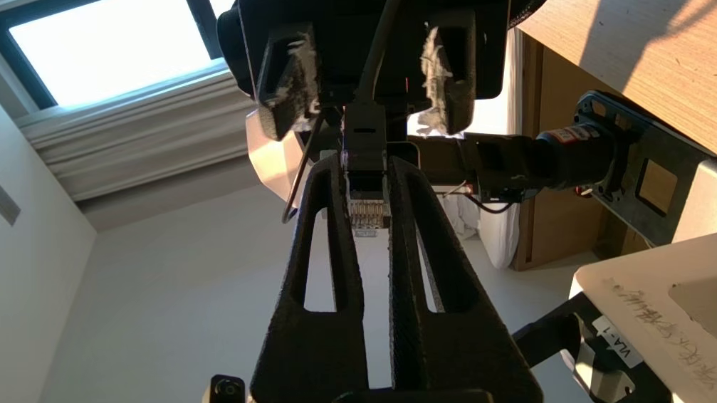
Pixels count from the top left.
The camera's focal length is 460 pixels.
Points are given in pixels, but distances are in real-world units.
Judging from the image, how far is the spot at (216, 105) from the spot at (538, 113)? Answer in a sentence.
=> Taking depth into account, the spot at (216, 105) and the spot at (538, 113) are 1.96 m apart.
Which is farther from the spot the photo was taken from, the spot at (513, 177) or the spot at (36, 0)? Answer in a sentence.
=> Between the spot at (513, 177) and the spot at (36, 0), the greater distance from the camera belongs to the spot at (36, 0).
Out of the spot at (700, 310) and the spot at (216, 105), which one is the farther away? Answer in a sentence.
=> Of the spot at (700, 310) and the spot at (216, 105), the more distant from the viewpoint is the spot at (216, 105).
